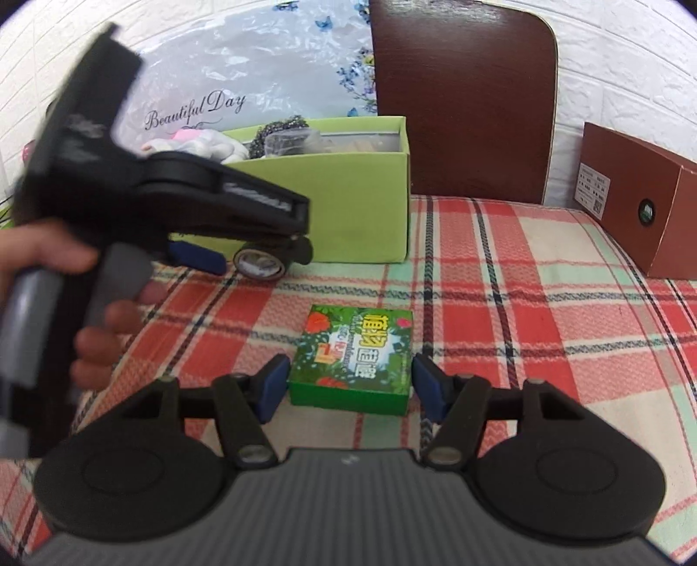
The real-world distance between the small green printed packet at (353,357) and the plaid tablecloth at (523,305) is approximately 0.139 m.
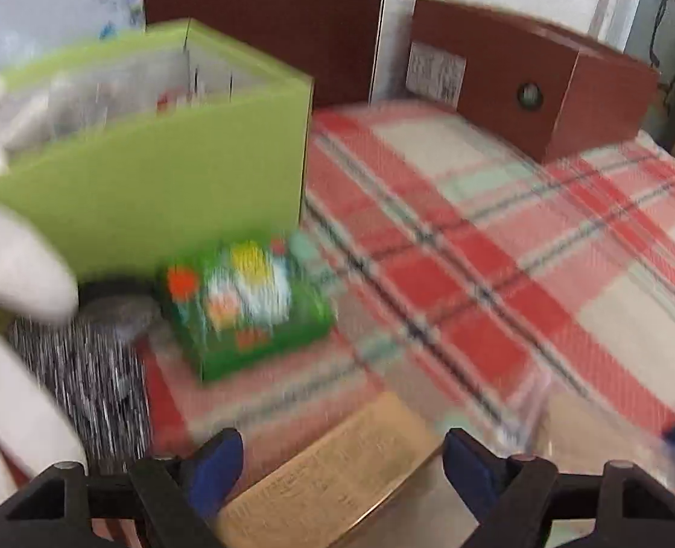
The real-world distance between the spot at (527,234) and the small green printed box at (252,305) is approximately 0.189 m.
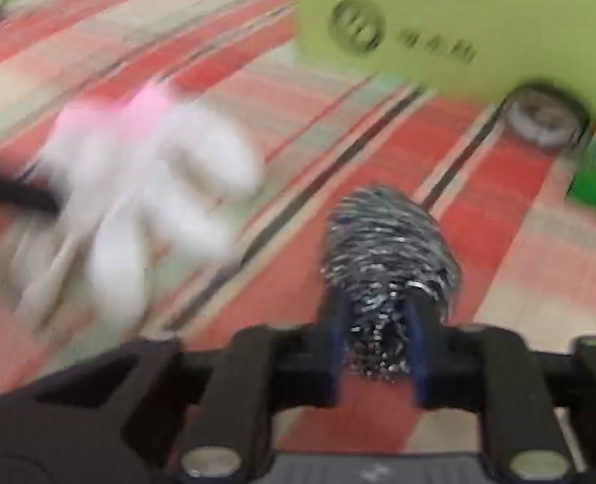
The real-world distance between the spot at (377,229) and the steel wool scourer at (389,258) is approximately 0.012 m.
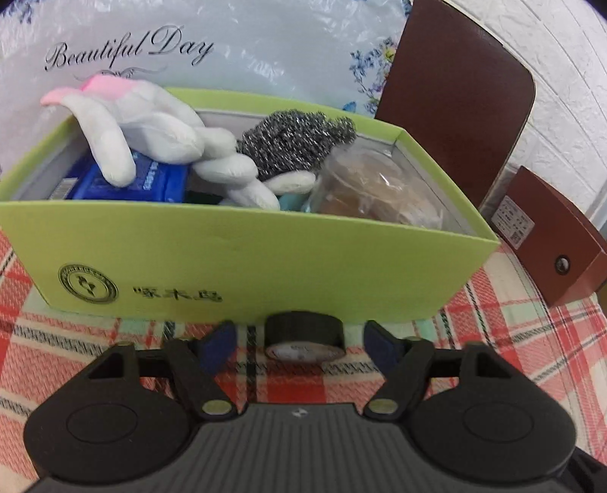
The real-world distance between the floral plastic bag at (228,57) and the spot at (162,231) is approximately 0.171 m.
